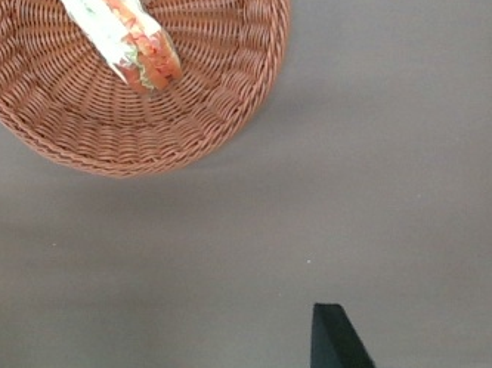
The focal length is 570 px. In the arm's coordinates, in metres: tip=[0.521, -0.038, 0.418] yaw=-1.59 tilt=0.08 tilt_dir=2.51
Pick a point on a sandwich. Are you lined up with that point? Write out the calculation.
Sandwich: at (117, 15)
Where the gripper would land: (194, 87)
Offset right in the image ≈ -0.055 m
Offset up in the image ≈ 0.073 m
Image right, in the arm's axes = (cos(yaw), sin(yaw)) = (cos(-1.59), sin(-1.59)) = (-0.019, -1.000)
Image up, in the arm's axes = (-sin(yaw), cos(yaw)) = (1.000, -0.019)
Move = offset right × image right + offset up × image up = -0.055 × (-0.019, -1.000) + 0.073 × (1.000, -0.019) = (0.074, 0.054) m
Target = tip + move = (0.521, -0.038) + (0.074, 0.054) = (0.595, 0.016) m
Distance to move = √(0.074² + 0.054²) = 0.092 m
Lined up (within 0.02 m)? 0.092 ≥ 0.02, so no
